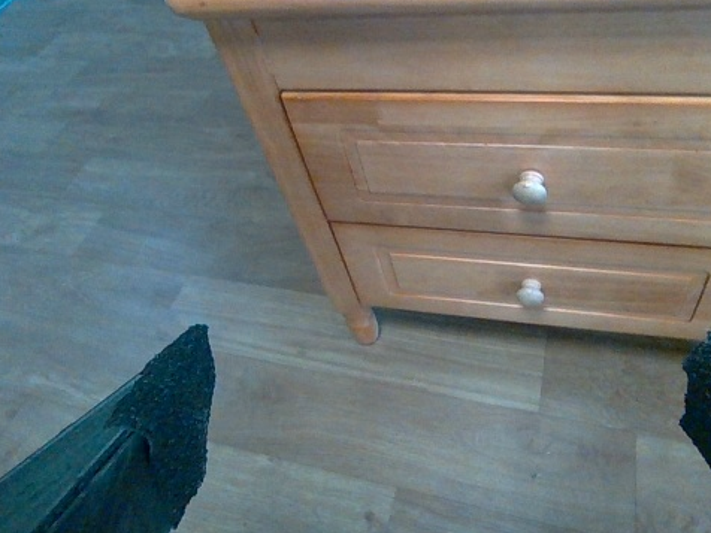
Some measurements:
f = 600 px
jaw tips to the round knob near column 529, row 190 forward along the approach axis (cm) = 30.7
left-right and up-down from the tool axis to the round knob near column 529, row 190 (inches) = right 3.5, then down 5.2
